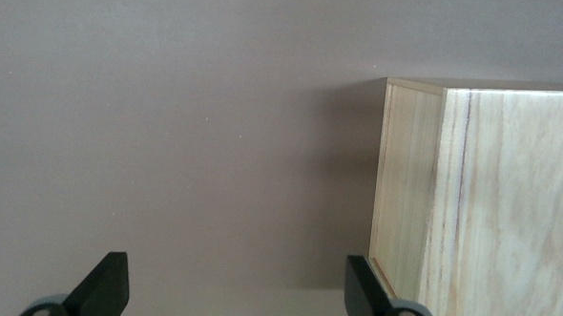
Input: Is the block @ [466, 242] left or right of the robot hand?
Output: right
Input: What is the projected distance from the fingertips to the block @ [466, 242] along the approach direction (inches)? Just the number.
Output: 11.6
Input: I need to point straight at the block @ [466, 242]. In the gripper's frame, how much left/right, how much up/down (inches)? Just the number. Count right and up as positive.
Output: 10.7, -3.8
